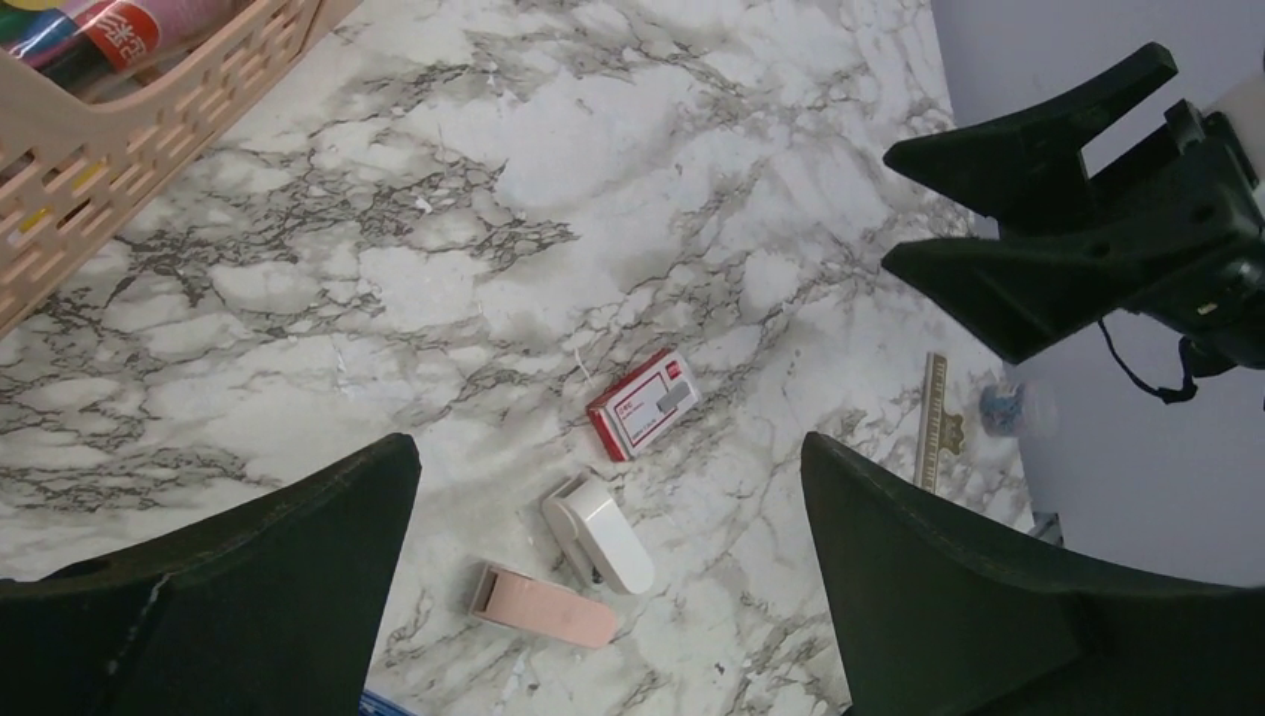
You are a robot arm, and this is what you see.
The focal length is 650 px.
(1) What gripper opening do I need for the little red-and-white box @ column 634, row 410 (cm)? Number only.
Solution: 4.0
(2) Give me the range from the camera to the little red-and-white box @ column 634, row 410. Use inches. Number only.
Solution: 14.6
